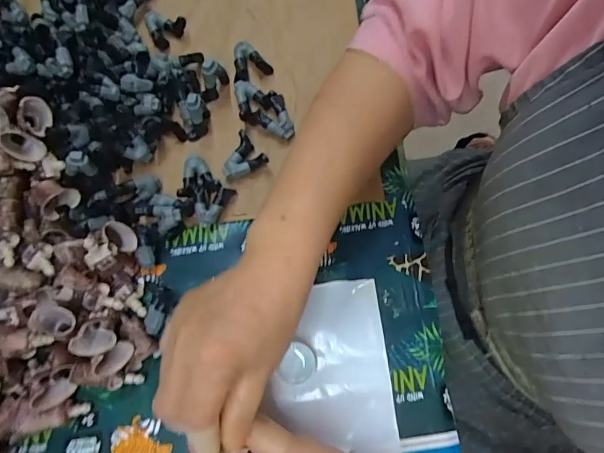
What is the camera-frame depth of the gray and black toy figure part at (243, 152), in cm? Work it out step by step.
Edge pixels: (228, 181), (262, 152)
Actual size parallel to the image plane ≈ 4.0 cm
Size in the image = √((262 - 228)² + (181 - 152)²) = 45 px
Focal length ≈ 410 px
Depth = focal length · actual size / size in the image = 410 · 4.0 / 45 = 36.4 cm
